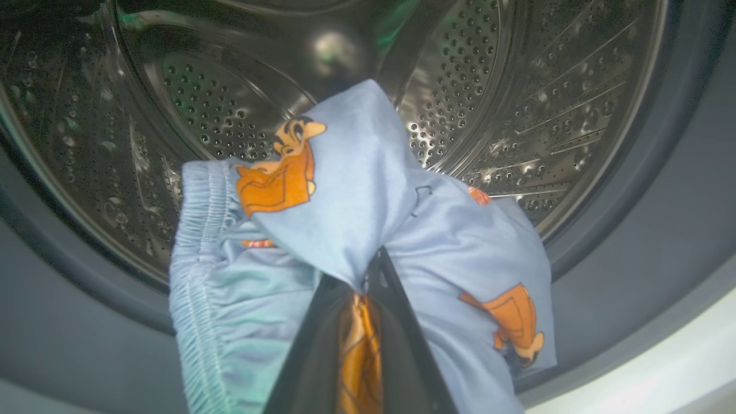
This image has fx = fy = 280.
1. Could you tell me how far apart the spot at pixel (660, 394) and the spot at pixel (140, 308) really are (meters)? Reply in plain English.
The distance of the spot at pixel (660, 394) from the spot at pixel (140, 308) is about 0.298 meters.
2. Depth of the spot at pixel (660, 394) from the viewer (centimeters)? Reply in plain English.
Seen from the camera, the spot at pixel (660, 394) lies at a depth of 14.7 centimeters.
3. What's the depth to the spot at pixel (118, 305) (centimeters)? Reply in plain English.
From the lens, the spot at pixel (118, 305) is about 14.1 centimeters away.
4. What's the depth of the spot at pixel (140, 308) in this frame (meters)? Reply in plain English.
From the lens, the spot at pixel (140, 308) is about 0.150 meters away.
